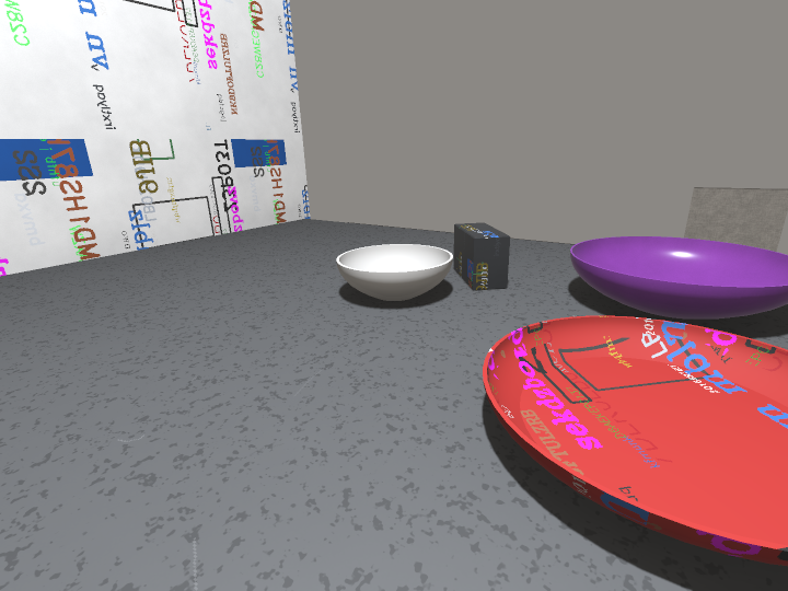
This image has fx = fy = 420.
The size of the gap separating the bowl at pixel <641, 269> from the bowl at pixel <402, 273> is 84 millimetres.
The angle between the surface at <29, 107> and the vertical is 0°.
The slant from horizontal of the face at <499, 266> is 90°.
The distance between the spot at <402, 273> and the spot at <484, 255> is 80 millimetres.
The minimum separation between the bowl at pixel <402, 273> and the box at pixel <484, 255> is 16 millimetres.
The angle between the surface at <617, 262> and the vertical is 50°.
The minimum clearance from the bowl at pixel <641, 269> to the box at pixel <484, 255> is 44 millimetres.
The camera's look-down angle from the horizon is 19°.
